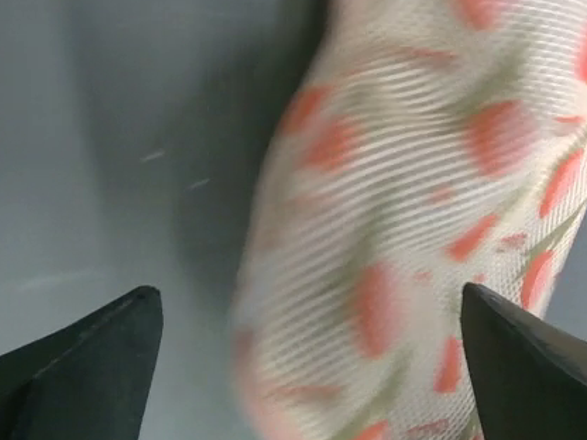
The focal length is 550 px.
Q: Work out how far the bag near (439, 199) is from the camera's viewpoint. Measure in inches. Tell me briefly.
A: Approximately 7 inches.
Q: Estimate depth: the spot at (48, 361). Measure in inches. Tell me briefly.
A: Somewhere near 4 inches.
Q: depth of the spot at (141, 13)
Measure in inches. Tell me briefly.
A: That's 7 inches.
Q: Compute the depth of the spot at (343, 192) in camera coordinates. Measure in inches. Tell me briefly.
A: Estimated at 6 inches.
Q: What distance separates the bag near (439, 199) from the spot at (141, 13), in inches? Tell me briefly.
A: They're about 5 inches apart.
